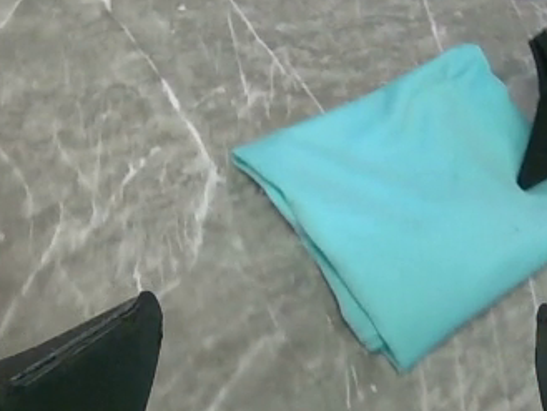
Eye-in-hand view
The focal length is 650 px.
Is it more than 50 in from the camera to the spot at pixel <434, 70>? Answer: No.
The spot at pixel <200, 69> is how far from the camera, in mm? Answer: About 542 mm.
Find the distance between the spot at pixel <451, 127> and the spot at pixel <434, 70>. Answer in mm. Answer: About 56 mm.
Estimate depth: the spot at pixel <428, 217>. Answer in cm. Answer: About 47.0 cm.
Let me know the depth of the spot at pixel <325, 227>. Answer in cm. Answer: About 45.1 cm.
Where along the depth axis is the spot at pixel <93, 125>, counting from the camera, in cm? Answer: About 49.2 cm.
